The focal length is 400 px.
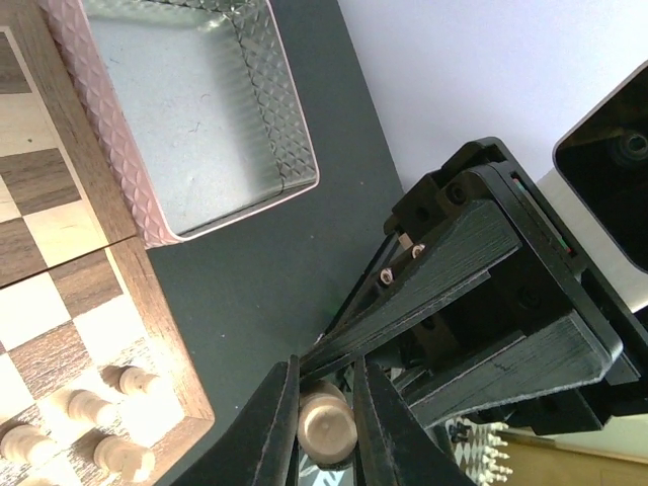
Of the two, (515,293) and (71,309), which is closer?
(515,293)

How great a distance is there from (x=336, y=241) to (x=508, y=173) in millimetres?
341

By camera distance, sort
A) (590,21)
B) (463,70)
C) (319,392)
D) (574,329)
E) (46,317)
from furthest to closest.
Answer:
(463,70), (590,21), (46,317), (574,329), (319,392)

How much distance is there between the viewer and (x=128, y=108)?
10.62 inches

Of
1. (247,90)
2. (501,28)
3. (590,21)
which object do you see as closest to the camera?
(247,90)

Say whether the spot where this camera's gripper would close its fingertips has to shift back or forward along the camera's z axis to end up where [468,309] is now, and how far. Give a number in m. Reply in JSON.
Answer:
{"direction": "forward", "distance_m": 0.054}

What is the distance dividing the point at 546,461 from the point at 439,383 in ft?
10.41

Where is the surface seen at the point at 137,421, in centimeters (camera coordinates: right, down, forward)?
(-11.2, 10.4, 23.4)

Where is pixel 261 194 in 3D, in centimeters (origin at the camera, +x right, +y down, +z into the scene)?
(-5.9, -4.7, 36.9)

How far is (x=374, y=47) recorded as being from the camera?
59.3 centimetres

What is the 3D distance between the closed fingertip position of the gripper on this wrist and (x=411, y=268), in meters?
0.04

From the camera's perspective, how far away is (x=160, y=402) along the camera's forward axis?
0.25 m

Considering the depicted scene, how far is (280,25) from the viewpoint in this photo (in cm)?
42.1

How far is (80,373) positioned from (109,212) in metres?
0.09

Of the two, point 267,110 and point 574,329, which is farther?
point 267,110

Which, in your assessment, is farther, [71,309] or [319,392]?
[71,309]

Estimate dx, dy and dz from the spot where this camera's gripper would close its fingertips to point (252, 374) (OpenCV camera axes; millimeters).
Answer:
(-64, 78, 247)

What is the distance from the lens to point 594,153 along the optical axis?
9.8cm

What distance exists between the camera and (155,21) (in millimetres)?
294

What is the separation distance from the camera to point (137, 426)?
23.3 cm

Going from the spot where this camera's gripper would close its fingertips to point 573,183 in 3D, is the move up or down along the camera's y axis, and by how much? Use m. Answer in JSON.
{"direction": "up", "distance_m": 0.050}

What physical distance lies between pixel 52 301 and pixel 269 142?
0.24 m

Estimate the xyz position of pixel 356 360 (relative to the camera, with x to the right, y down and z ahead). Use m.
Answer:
(0.007, 0.026, 0.091)

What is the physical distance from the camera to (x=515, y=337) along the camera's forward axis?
10.8 cm

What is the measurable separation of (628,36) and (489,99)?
0.16 metres

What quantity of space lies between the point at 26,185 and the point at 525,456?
3184 millimetres

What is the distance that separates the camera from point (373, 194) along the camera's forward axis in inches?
21.76
